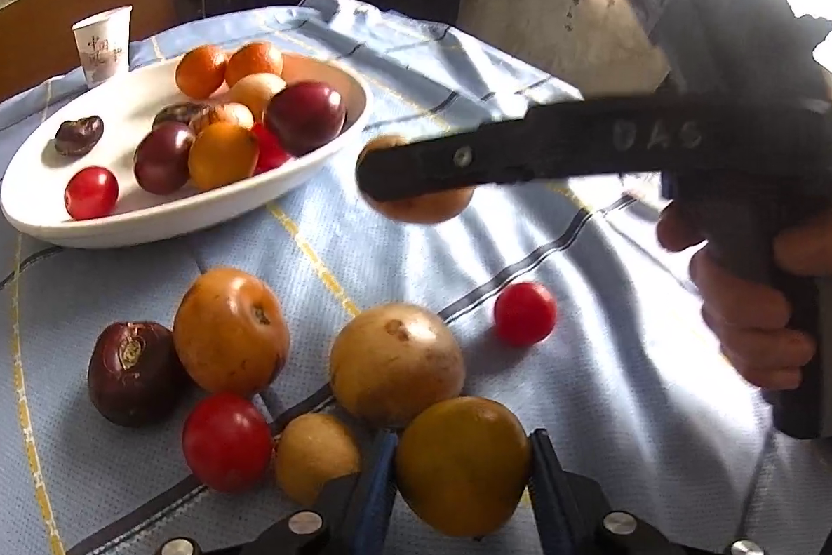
the red tomato near <227, 443> camera range ... 11cm
dist the yellow-orange fruit near <462, 467> to the small tomato near <525, 313> ... 9cm
camera-nearest of the tan fruit near <398, 364> and the yellow-orange fruit near <462, 467> ... the yellow-orange fruit
shallower of the small tomato near <525, 313> and the orange fruit near <231, 330> ... the orange fruit
